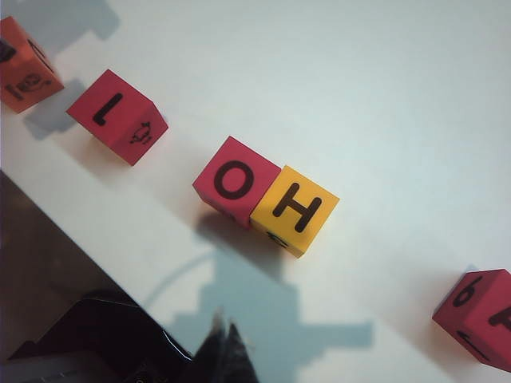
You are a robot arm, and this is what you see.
**Question:** How much is the width of the yellow block at (295,207)?
**Answer:** Maybe 4.8 centimetres.

**Question:** Compute the depth of the orange cube at (30,80) in camera coordinates.
**Answer:** Roughly 32.8 centimetres.

